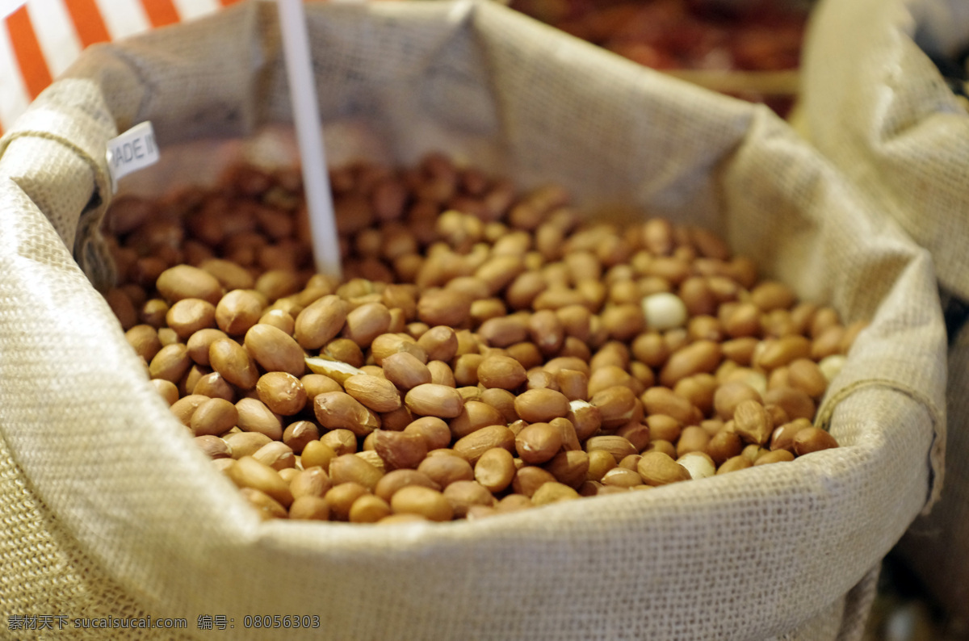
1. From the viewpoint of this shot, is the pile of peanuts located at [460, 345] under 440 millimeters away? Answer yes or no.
yes
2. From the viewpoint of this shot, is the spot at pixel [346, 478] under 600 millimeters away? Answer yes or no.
yes
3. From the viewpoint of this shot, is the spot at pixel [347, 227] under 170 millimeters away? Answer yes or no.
no
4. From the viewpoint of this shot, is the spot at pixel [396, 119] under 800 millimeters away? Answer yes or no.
yes
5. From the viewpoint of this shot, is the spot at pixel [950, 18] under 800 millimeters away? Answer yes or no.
yes
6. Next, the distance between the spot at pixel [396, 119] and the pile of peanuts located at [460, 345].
The distance from the spot at pixel [396, 119] to the pile of peanuts located at [460, 345] is 11.8 centimeters.
